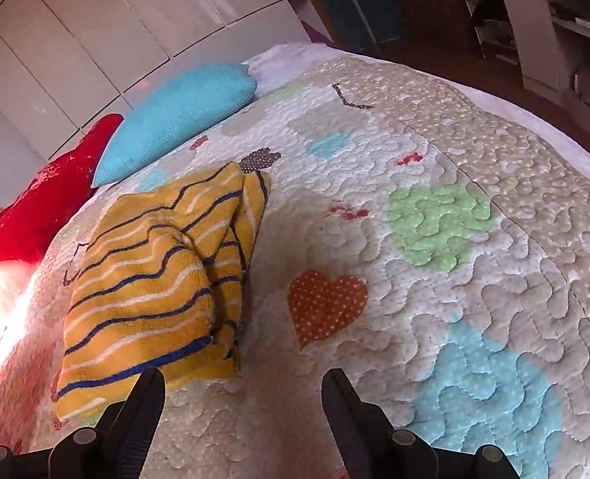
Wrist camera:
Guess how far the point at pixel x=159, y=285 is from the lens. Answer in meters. about 0.214 meters
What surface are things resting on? They are resting on a bed covered with a quilted, patterned bedspread.
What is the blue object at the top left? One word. Pillow
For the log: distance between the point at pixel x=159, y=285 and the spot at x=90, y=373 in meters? about 0.087 meters
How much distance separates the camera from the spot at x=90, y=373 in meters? about 0.184 meters
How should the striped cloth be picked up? Pinch a thick fold of the fabric and lift it slowly so it stays folded.
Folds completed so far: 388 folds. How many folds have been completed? So far, 388 folds have been completed.
